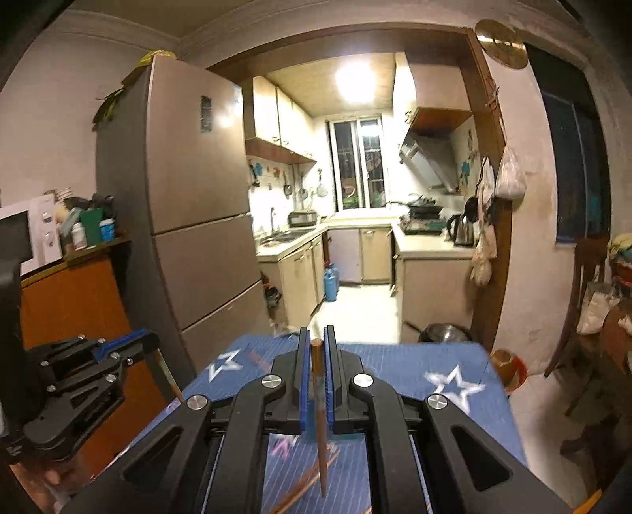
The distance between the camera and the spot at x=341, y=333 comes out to 7 feet.
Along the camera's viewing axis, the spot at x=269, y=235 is 8 feet out.
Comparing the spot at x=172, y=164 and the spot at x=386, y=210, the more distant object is the spot at x=386, y=210.
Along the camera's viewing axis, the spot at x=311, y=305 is 7 feet out.
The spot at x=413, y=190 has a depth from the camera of 9 feet.
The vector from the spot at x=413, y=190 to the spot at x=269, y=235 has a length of 6 feet.
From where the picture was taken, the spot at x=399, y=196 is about 10 feet away.
